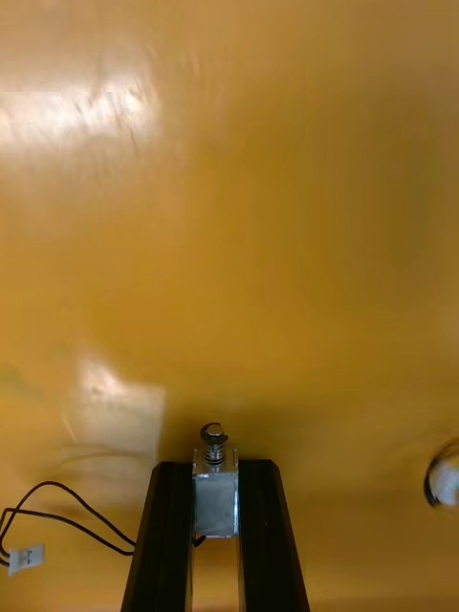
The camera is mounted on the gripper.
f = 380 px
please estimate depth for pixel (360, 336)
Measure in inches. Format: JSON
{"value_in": 3.2}

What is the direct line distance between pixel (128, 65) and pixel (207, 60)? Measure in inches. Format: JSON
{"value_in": 0.5}

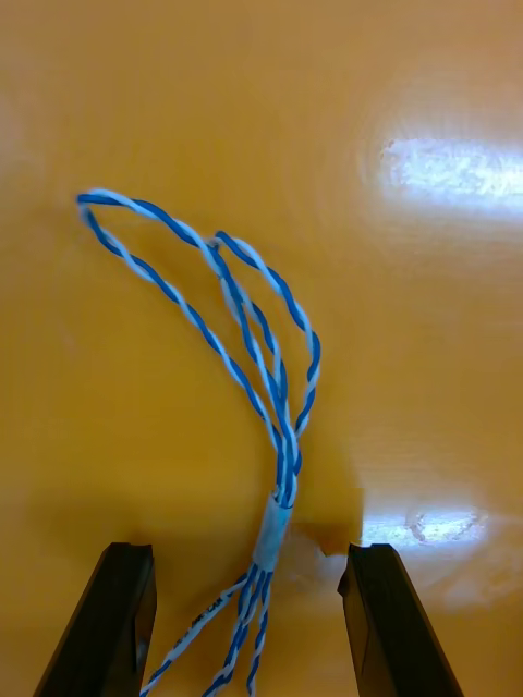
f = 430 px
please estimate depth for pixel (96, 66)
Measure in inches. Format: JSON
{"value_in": 2.9}

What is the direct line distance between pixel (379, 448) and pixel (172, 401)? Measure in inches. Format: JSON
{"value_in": 2.0}

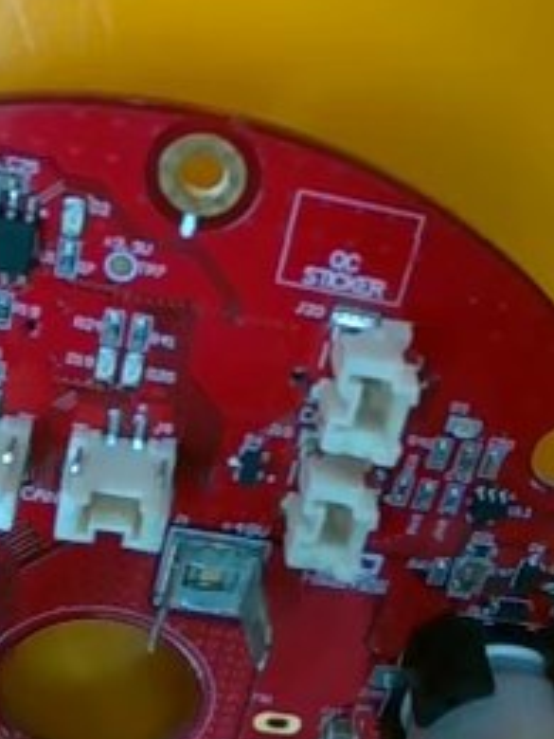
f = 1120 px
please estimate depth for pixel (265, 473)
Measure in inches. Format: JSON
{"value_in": 3.5}

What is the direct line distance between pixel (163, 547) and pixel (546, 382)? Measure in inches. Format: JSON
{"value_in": 1.3}

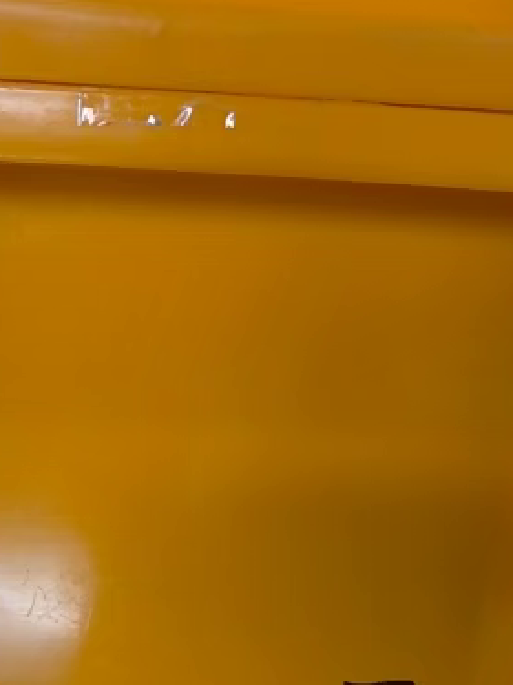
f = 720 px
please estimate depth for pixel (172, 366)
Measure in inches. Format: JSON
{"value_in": 8.8}

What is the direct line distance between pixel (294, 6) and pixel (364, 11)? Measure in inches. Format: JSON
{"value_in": 0.7}

